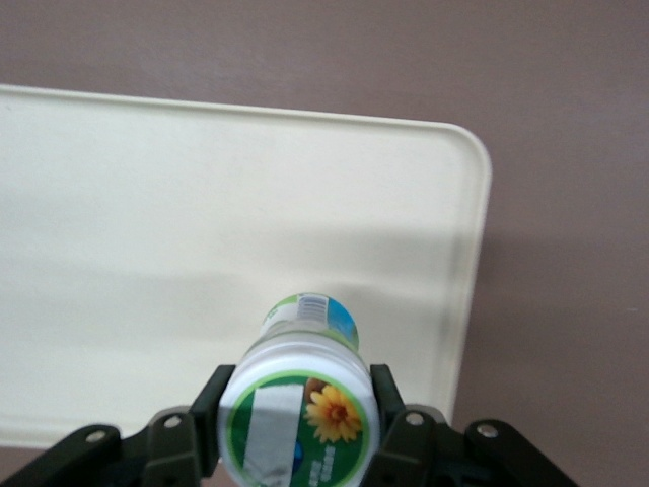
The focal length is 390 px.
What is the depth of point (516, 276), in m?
0.289
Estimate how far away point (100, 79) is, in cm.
26.2
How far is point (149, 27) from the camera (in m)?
0.256
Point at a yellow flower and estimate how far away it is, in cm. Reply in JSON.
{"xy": [332, 413], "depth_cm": 12.1}
